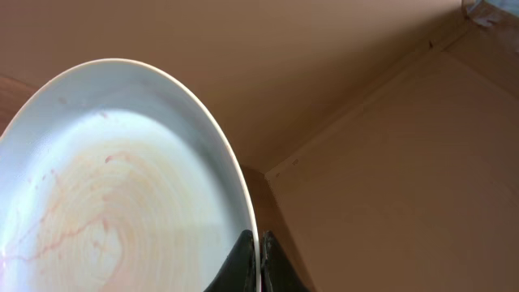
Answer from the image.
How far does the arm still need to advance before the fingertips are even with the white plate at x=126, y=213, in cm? 2.9
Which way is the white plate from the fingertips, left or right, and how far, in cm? 6.3 to the left
